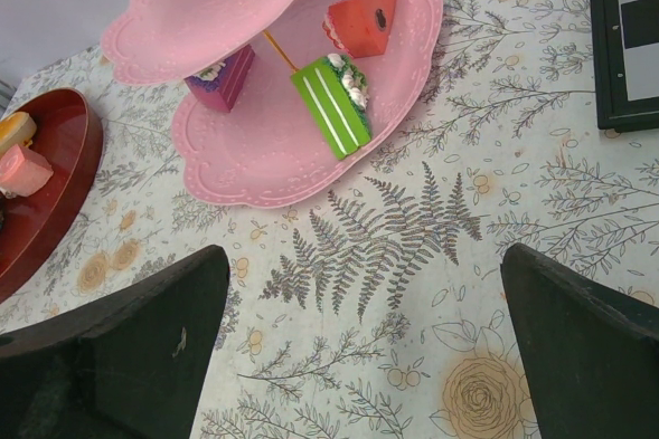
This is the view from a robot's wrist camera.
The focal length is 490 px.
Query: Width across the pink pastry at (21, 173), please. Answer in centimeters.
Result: 5 cm
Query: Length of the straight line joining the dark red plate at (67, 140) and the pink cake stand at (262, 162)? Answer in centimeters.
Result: 34 cm
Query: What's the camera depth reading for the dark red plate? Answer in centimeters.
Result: 58 cm
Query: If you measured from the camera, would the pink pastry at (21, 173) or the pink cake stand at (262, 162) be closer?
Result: The pink cake stand
